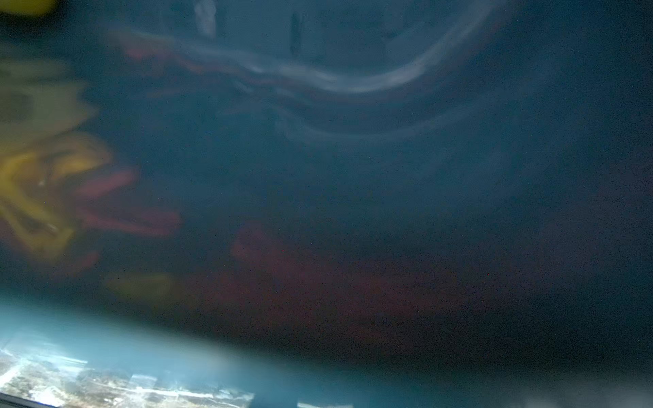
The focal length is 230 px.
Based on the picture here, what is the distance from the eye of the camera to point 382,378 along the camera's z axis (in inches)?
2.65

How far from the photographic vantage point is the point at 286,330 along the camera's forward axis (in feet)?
0.351

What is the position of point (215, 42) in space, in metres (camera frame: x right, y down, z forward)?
(-0.025, -0.036, 0.053)

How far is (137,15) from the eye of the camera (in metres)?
0.052

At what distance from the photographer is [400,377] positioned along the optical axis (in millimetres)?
92

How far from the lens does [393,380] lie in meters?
0.092

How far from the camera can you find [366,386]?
75 millimetres

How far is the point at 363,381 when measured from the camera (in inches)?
3.87

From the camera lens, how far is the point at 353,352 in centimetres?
10.0

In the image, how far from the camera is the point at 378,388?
0.210 feet

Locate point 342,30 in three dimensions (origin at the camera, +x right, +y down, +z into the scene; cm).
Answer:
(0.4, -3.7, 5.1)
